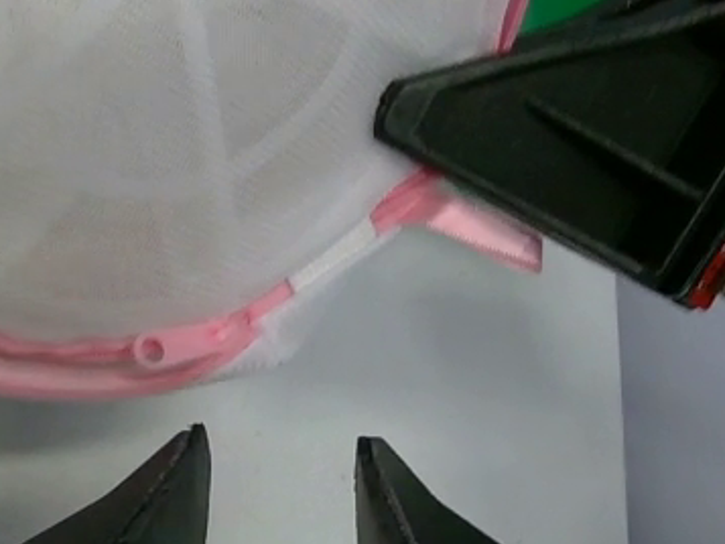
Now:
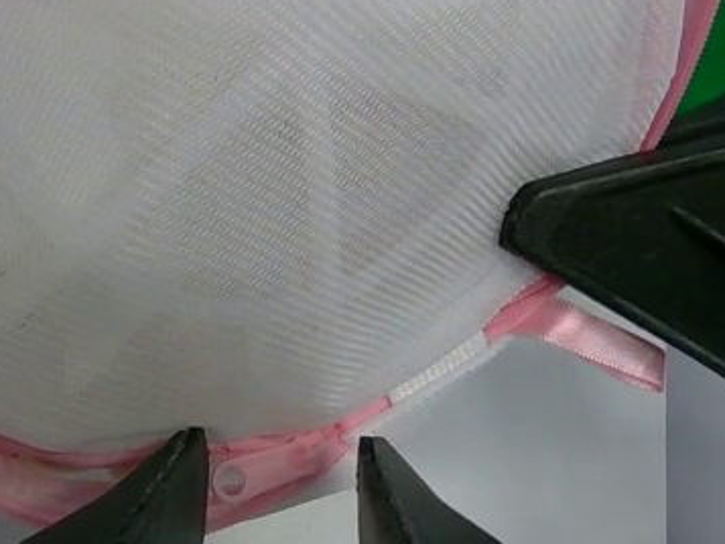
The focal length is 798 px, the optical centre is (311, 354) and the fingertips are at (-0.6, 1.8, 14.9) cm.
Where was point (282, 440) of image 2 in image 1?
[197, 322]
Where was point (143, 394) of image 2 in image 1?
[62, 277]
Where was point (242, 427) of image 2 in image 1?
[159, 314]
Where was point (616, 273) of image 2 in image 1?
[482, 160]
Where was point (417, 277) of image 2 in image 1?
[302, 167]
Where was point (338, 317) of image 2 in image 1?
[233, 206]
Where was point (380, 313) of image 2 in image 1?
[272, 202]
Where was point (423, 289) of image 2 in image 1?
[309, 179]
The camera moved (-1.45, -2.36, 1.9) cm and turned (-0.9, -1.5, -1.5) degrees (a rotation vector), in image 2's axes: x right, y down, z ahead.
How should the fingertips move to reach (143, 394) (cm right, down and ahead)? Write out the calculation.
Same point in image 1: (62, 277)
Lens distortion: small
Without the rotation = (62, 277) rotated by (0.9, 1.5, 1.5) degrees = (87, 259)
Parallax in y = 259 − 394 = -135 px
Pixels from centre = 259 − 354 = -95 px
Depth = (focal length × move down − pixels from centre × move ahead) ÷ parallax = (798 × (-2.36) − (-95) × 1.9) ÷ (-135) = (-1883.28 − (-180.5)) ÷ (-135) = -1702.78 ÷ (-135) = 12.6 cm
Right of the camera = (x − centre x) × depth ÷ focal length = (143 − 311) × 12.6 ÷ 798 = -2.7 cm
Down from the camera = (y − centre y) × depth ÷ focal length = (394 − 354) × 12.6 ÷ 798 = 0.6 cm
Offset = (right, down, depth) − fingertips = (-2.7, 0.6, 12.6) − (-0.6, 1.8, 14.9) = (-2.1, -1.2, -2.3) cm
Between the fingers? no
